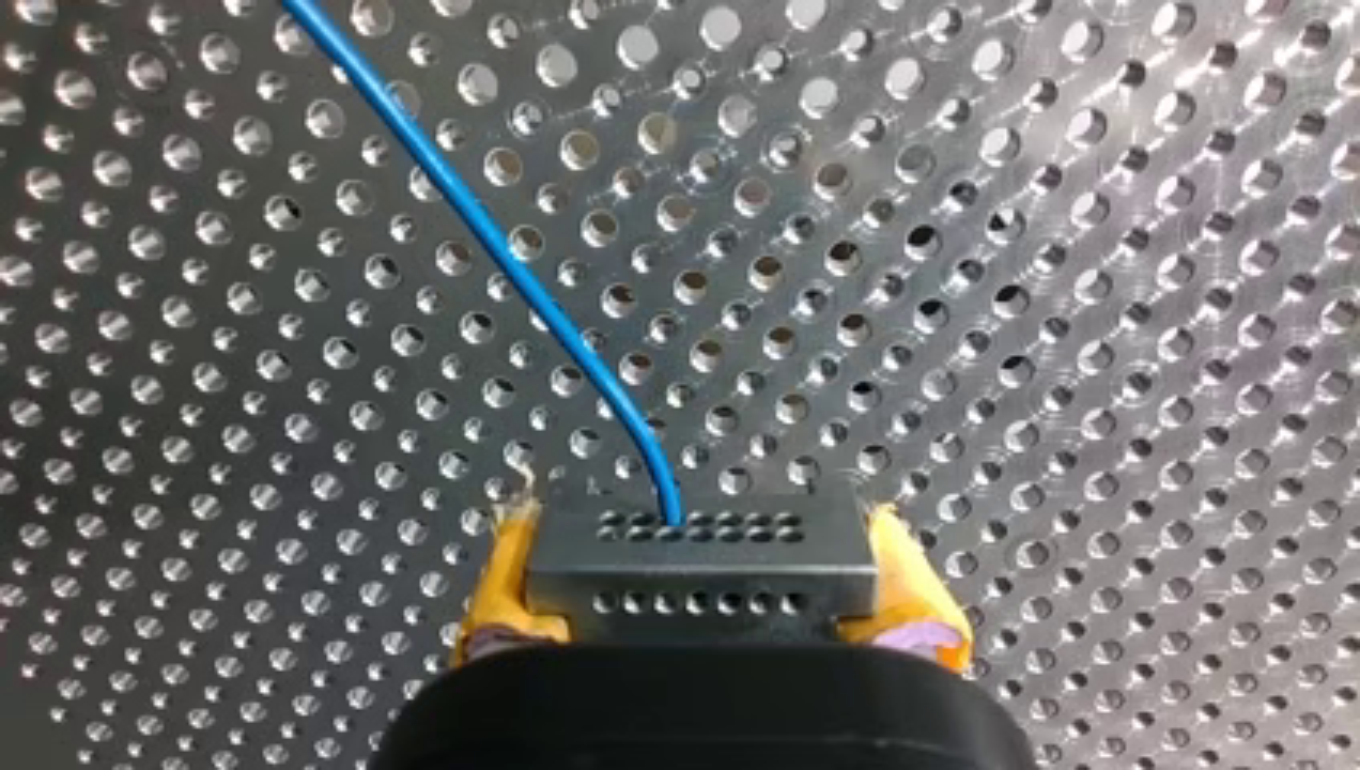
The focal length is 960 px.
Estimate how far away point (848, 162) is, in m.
0.238
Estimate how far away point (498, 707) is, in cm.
7.9
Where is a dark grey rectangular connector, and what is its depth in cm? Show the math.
Location: (748, 575)
Edges: (530, 563), (874, 563)
Span in pixels = 874 - 530 = 344 px
Real span ~ 4.0 cm
Depth = focal length * real span / span in pixels = 960 * 4.0 / 344 = 11.2 cm
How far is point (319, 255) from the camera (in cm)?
25.7
